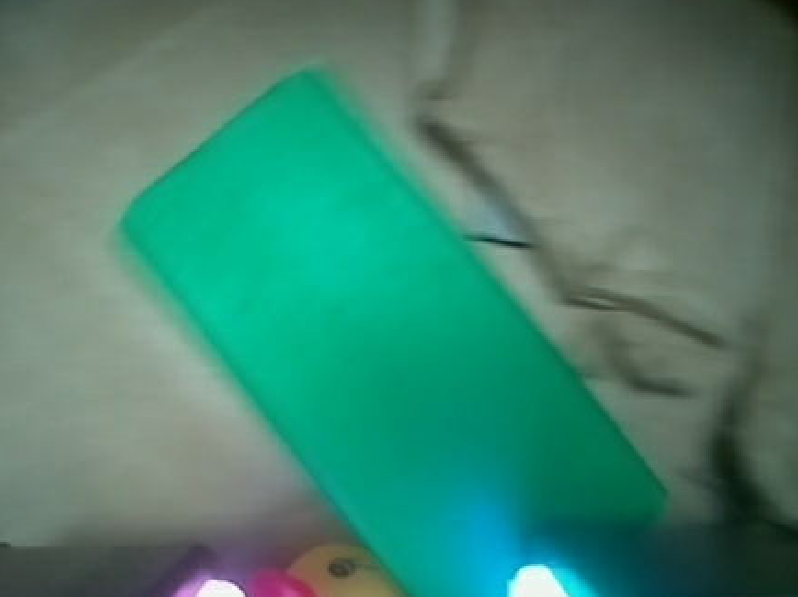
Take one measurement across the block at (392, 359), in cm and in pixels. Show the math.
True size ≈ 2.7 cm
Edge pixels: (285, 446), (495, 278)
Size in the image = √((495 − 285)² + (446 − 278)²) = 269 px
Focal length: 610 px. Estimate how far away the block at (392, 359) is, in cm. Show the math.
Distance from the camera = focal length × true size ÷ size in the image = 610 × 2.7 ÷ 269 = 6.1 cm
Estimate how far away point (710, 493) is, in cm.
7.3
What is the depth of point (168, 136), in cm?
7.7
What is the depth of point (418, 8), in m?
0.077
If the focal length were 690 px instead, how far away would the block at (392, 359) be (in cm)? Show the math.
Distance from the camera = focal length × true size ÷ size in the image = 690 × 2.7 ÷ 269 = 6.9 cm
